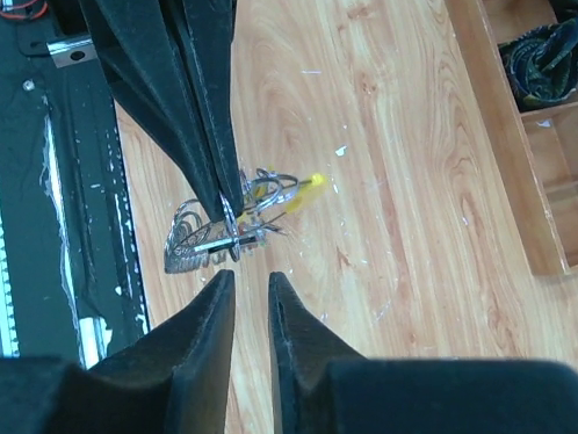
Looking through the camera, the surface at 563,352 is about 51.0 centimeters away.
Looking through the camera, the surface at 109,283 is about 42.5 centimeters away.
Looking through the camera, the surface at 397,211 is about 49.5 centimeters away.
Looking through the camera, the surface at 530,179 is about 48.5 centimeters away.
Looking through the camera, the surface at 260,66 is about 48.8 centimeters away.
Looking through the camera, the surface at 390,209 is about 49.4 centimeters away.
